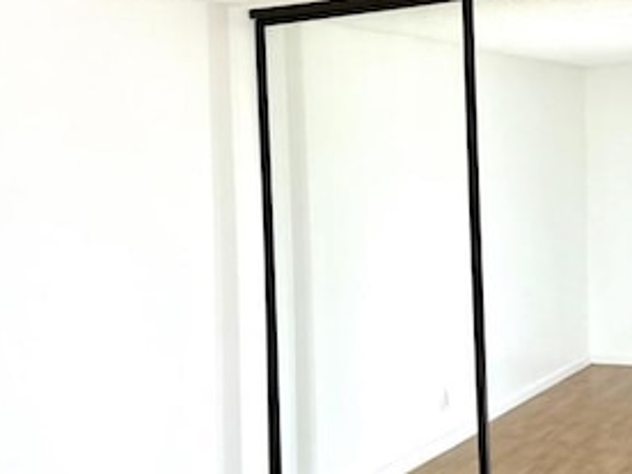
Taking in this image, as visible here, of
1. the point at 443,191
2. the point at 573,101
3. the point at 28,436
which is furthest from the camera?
the point at 573,101

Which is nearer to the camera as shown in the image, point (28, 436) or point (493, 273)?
point (28, 436)

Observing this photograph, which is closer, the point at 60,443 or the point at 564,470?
the point at 60,443

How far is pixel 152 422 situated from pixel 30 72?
1.41m

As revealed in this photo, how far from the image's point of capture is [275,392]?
443 cm

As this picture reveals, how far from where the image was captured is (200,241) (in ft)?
13.5

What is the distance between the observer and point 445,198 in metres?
4.10

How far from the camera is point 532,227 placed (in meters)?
4.89

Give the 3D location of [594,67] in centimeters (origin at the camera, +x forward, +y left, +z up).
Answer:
(483, -144, 87)

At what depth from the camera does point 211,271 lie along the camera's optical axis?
416 cm

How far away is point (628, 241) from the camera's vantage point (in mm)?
4722

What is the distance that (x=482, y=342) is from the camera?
3901 mm

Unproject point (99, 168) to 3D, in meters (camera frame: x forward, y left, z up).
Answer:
(3.64, 0.79, 0.26)

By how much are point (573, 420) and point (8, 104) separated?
323 cm

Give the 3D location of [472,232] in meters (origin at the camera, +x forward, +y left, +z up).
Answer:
(3.83, -0.63, 0.02)

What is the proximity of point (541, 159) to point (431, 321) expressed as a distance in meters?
1.14

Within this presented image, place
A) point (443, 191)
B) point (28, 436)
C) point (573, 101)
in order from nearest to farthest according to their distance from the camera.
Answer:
point (28, 436) → point (443, 191) → point (573, 101)

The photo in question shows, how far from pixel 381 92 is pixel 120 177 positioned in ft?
4.05

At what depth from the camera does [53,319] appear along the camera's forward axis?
3.49 meters

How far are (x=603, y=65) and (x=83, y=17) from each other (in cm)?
261

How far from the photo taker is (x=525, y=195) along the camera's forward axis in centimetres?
487

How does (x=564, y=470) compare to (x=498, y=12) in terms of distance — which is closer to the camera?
(x=498, y=12)

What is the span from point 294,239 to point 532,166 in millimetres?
1357
